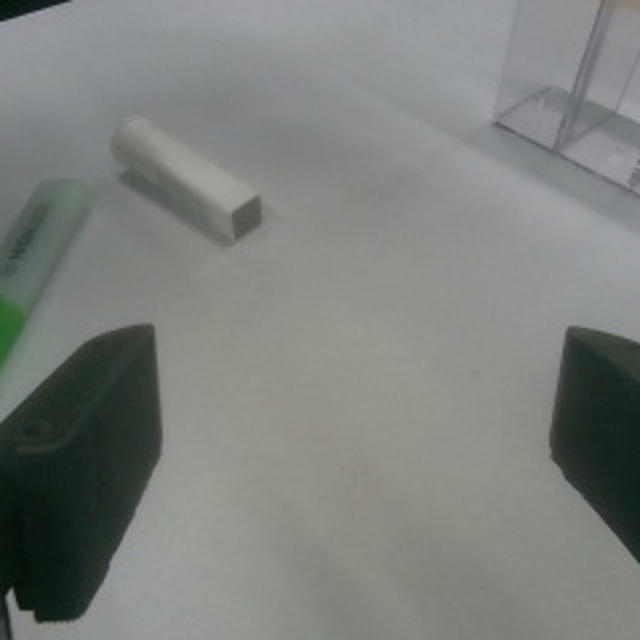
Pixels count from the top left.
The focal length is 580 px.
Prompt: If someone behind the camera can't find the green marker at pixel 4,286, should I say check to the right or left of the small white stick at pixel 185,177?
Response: Left.

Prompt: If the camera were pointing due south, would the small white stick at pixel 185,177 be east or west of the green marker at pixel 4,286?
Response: West.

